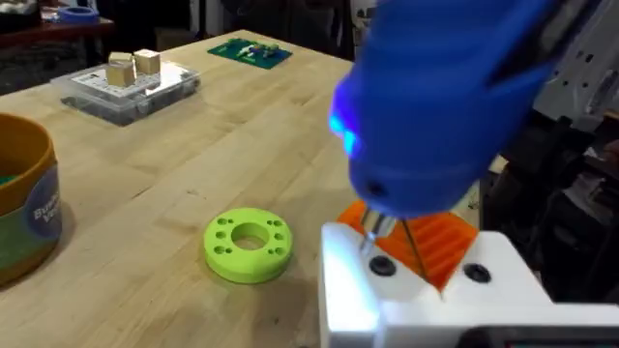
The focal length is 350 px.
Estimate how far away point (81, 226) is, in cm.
35.5
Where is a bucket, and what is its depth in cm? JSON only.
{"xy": [23, 209], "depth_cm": 27.4}
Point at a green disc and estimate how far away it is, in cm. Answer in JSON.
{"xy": [248, 245], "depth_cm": 36.7}
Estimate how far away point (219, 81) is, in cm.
72.3
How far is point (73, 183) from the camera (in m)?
0.404
